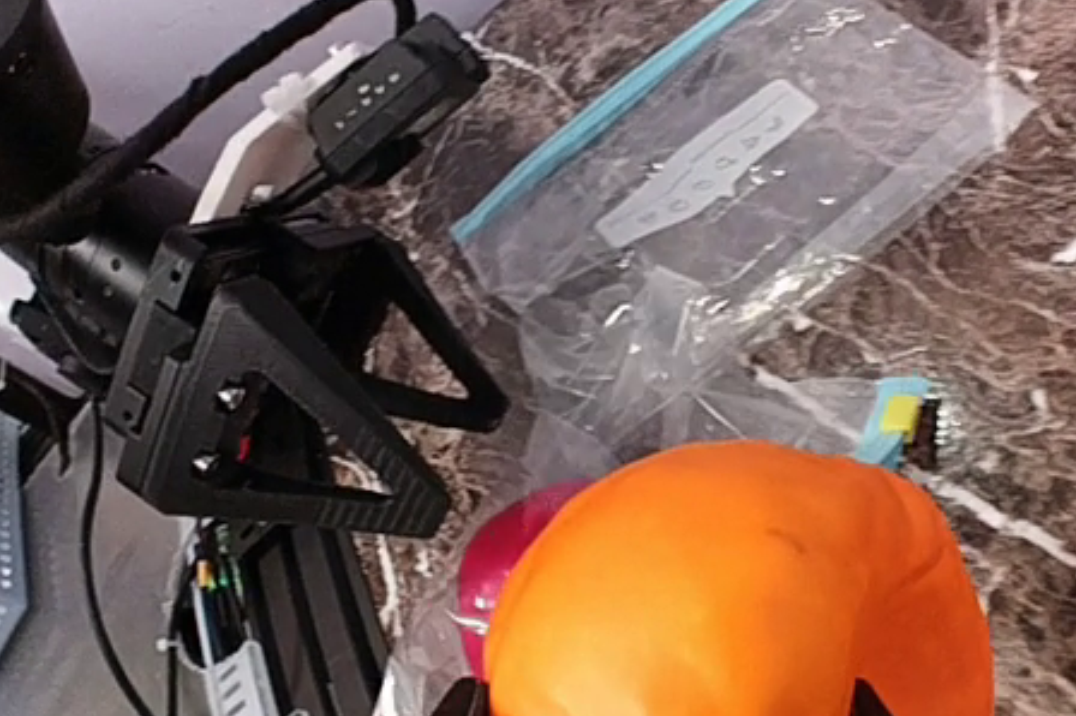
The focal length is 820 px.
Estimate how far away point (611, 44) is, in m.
0.449
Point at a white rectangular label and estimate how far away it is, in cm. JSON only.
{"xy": [700, 174], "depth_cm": 35.8}
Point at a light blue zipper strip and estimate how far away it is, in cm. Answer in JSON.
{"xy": [625, 94], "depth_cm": 40.9}
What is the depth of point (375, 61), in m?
0.210
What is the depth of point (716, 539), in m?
0.080
